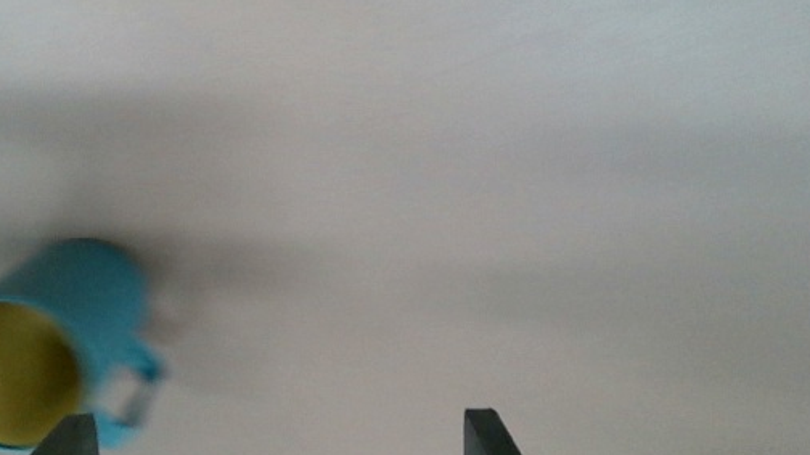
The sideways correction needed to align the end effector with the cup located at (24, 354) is 15.2 centimeters to the left.
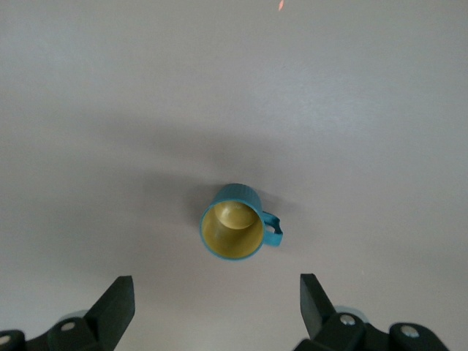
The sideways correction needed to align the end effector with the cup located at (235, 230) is 1.2 centimeters to the right.
